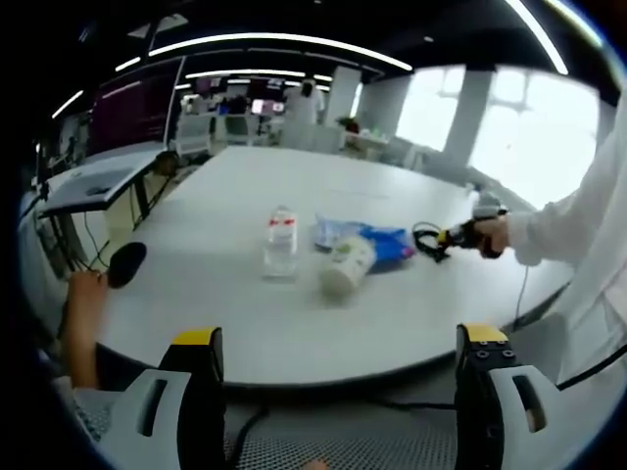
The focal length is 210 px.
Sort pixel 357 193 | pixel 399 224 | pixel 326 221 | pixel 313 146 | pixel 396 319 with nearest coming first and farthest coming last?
pixel 396 319 < pixel 326 221 < pixel 399 224 < pixel 357 193 < pixel 313 146

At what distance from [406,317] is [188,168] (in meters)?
3.44

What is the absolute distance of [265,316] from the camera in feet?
0.82

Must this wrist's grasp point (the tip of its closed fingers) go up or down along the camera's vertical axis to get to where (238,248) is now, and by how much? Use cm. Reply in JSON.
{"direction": "up", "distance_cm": 3.7}

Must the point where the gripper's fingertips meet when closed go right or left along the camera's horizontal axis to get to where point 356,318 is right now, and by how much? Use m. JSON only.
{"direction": "right", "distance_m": 0.034}

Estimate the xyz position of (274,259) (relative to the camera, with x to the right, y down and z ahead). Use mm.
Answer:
(-98, 32, 333)

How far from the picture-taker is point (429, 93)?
2.98m

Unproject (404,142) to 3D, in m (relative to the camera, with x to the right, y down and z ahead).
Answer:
(1.130, -1.586, 2.969)

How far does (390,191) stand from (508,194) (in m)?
2.18

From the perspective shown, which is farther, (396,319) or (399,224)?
(399,224)

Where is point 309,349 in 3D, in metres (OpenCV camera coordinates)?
(-0.030, 0.131, 0.226)

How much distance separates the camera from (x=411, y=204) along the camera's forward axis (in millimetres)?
742

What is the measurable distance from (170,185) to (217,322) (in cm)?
305.7

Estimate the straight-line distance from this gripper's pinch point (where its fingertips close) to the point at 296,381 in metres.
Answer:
0.13

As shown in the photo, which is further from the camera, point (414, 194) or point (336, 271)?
point (414, 194)

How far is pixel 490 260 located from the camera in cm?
51.3

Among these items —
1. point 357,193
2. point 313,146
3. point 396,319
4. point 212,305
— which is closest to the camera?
point 212,305

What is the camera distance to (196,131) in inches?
78.13

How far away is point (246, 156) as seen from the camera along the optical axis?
87.3cm

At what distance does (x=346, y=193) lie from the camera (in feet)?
2.22

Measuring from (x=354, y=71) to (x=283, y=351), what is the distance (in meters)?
6.35

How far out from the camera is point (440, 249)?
18.98 inches

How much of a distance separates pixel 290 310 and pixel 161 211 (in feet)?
1.37

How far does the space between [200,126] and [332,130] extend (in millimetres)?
1939

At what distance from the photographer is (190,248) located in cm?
31.5

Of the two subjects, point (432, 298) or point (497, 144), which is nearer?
point (432, 298)

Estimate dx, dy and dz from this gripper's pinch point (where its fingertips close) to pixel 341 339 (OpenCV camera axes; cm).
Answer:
(1.2, 7.7, 12.3)
